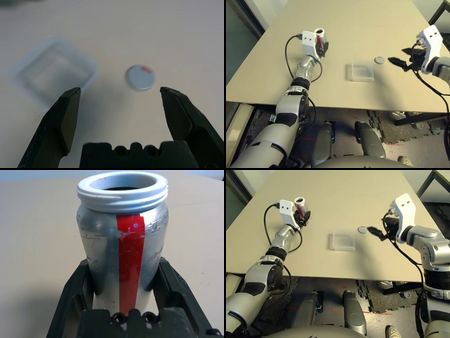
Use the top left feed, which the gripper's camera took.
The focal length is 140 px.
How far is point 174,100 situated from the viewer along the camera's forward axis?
0.326 ft

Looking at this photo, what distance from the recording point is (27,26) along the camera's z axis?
0.313m

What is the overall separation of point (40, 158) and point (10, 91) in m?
0.221

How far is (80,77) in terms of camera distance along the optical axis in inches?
9.92

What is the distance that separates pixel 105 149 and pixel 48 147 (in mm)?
33

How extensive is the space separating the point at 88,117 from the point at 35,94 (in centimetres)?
9.9

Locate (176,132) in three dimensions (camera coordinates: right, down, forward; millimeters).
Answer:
(46, 33, 93)

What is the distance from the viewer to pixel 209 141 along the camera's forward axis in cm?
6.9

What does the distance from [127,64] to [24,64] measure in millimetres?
199

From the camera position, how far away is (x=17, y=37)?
0.296 meters

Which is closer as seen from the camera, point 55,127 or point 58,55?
point 55,127

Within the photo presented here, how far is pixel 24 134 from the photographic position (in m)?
0.204

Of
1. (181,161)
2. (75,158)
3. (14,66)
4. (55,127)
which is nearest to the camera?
(181,161)

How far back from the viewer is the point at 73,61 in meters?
0.267

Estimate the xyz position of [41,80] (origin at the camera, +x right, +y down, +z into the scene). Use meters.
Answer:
(-0.122, -0.005, 0.247)

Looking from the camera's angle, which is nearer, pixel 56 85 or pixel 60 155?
pixel 60 155

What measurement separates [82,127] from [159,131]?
118 millimetres

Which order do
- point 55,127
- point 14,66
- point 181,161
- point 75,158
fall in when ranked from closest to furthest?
point 181,161 < point 55,127 < point 75,158 < point 14,66

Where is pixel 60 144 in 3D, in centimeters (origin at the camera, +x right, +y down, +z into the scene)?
(-2.9, 3.6, 8.3)

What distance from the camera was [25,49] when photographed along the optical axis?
0.280 m

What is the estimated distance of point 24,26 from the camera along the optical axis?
31.2 centimetres

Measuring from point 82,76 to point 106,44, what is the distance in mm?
88

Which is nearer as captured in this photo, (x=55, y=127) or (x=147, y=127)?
(x=55, y=127)
